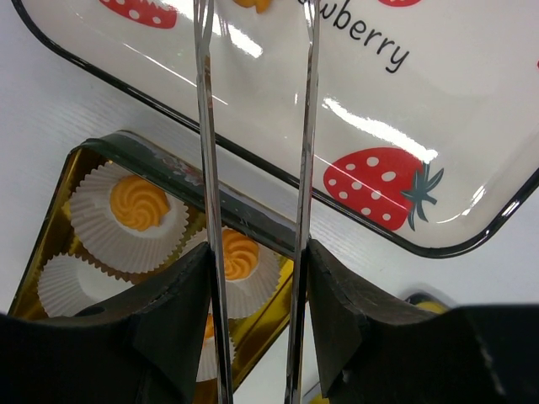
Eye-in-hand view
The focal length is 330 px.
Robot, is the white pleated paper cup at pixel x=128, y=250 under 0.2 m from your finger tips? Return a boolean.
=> True
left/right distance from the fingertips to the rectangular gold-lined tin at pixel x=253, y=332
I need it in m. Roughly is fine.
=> 0.01 m left.
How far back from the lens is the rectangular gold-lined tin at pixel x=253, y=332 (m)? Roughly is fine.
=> 0.28 m.
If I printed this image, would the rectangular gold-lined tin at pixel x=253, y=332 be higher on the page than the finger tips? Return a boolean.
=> False.
